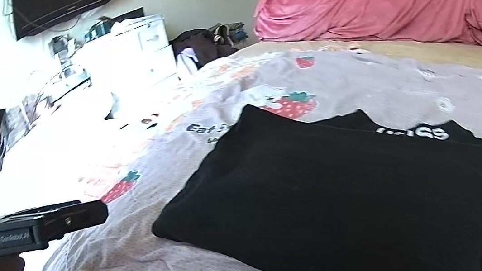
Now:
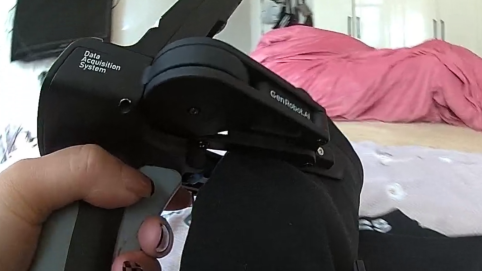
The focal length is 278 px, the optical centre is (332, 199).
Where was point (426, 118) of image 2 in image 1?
[459, 39]
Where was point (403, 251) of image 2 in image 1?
[462, 156]
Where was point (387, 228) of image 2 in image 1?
[445, 136]
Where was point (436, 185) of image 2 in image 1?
[481, 101]
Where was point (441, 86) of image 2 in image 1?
[473, 8]
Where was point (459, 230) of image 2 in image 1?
out of view
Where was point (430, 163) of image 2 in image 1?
[471, 80]
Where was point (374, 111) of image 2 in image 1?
[408, 31]
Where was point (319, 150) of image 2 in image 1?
moved
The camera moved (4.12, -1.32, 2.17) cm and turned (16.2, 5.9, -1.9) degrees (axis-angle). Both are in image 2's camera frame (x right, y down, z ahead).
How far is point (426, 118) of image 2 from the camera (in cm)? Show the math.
In image 1: (459, 39)
Lens distortion: too large to triangulate
Depth ≈ 112.5 cm
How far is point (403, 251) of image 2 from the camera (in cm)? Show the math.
In image 1: (462, 156)
Lens distortion: too large to triangulate
Depth ≈ 27.0 cm
